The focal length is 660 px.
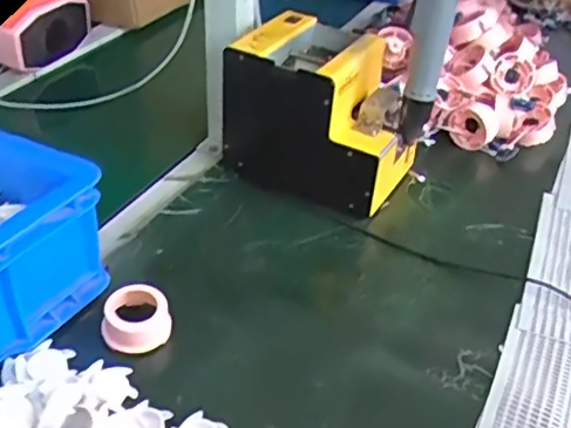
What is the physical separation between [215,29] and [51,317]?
0.363 m

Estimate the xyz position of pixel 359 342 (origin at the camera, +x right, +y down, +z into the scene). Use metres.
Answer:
(0.063, 0.111, 0.563)

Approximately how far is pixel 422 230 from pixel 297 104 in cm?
18.3

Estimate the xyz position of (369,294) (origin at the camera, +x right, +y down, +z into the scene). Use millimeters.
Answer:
(78, 75, 610)

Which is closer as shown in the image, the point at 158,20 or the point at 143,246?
the point at 143,246

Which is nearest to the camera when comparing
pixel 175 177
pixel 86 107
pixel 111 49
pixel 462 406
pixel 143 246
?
pixel 462 406

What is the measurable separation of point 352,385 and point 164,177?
0.344m

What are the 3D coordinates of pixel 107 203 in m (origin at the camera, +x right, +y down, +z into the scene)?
(-0.288, -0.017, 1.069)

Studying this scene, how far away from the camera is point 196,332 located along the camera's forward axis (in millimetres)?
553

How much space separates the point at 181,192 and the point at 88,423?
11.52 inches

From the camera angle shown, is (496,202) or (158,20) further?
(158,20)

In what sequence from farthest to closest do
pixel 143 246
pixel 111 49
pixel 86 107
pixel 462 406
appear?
pixel 111 49
pixel 86 107
pixel 143 246
pixel 462 406

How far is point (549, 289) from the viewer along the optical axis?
574 millimetres

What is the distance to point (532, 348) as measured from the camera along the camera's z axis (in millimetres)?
537

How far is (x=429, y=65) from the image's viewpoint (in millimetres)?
645

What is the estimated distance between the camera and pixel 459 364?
517 mm

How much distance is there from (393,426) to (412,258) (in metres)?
0.198

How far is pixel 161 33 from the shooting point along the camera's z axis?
42.32 inches

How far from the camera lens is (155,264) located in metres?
0.609

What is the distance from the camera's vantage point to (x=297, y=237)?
0.680m

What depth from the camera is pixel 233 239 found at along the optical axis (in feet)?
2.133

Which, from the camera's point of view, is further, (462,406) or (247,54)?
(247,54)

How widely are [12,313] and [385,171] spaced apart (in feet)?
1.215
